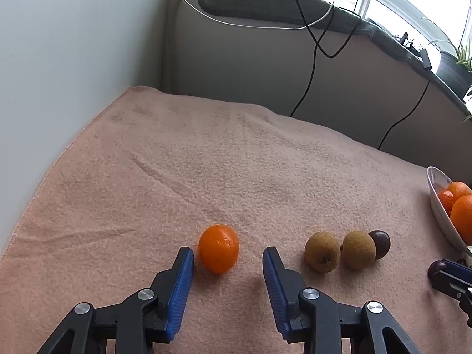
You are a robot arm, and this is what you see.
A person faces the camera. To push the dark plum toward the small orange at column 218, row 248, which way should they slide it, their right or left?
right

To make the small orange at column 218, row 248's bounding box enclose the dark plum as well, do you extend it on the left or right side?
right

